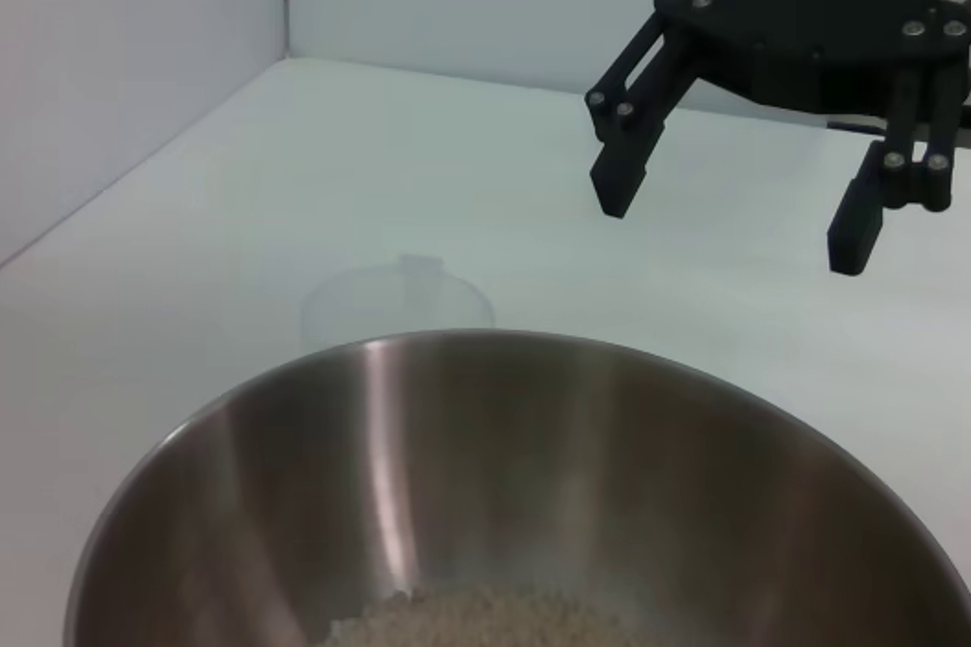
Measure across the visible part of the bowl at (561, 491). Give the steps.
True size ~ 21.7 cm
Opposite edges: (105, 510), (911, 510)
Size in the image = 911 - 105 = 806 px
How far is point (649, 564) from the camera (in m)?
0.372
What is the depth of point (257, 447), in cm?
35.0
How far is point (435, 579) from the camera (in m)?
0.384
